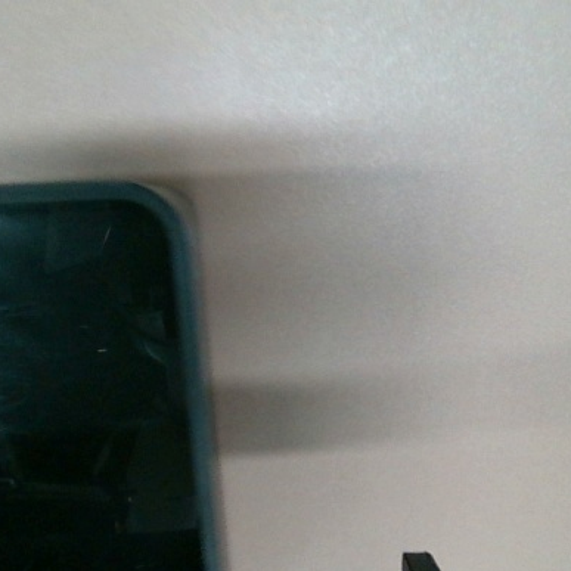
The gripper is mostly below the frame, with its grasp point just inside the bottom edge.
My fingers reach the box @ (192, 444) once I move 2.3 centimetres to the left, 1.2 centimetres up and 8.4 centimetres forward.
